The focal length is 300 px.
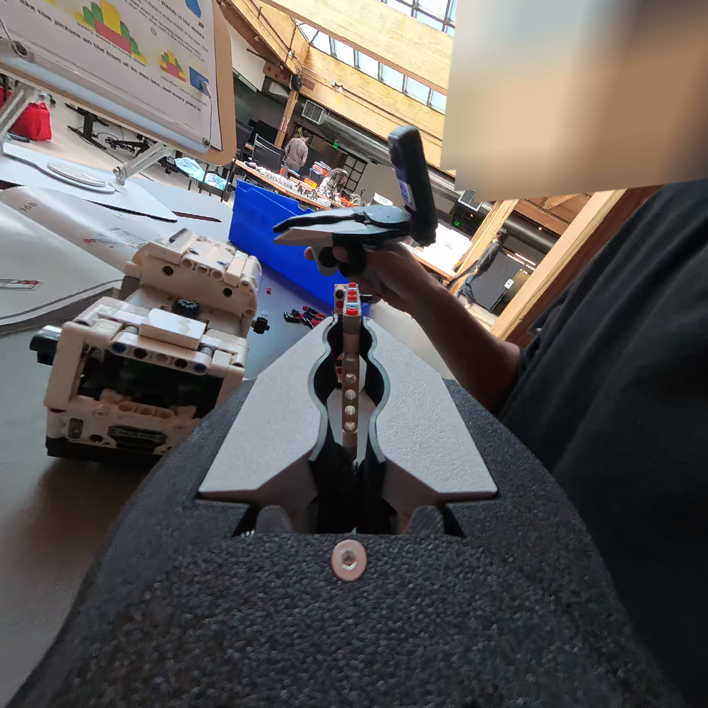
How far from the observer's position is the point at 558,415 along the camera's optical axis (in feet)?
0.86

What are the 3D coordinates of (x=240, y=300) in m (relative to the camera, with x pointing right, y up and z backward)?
(-0.070, 0.033, -0.183)

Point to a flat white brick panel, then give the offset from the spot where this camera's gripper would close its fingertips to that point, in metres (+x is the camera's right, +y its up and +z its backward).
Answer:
(350, 387), offset (-0.001, -0.029, 0.020)

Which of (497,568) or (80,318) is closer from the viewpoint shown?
(497,568)

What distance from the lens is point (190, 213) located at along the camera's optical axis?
1.866 feet

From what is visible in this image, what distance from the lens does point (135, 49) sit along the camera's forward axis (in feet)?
1.19

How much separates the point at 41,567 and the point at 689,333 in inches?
13.94

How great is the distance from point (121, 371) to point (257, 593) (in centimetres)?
13.4

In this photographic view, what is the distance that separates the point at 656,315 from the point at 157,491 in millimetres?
307

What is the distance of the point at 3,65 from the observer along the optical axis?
278 millimetres

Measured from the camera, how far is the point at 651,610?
6.44 inches

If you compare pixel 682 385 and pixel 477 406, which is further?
pixel 682 385

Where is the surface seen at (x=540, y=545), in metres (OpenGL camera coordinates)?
(0.035, -0.036, -0.055)

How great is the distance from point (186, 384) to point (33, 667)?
0.10 m

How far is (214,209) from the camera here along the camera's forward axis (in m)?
0.69

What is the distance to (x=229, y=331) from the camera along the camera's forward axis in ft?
0.56

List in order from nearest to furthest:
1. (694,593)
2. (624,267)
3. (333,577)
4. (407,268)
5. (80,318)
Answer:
(333,577), (80,318), (694,593), (624,267), (407,268)

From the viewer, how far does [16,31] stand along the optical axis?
278 mm
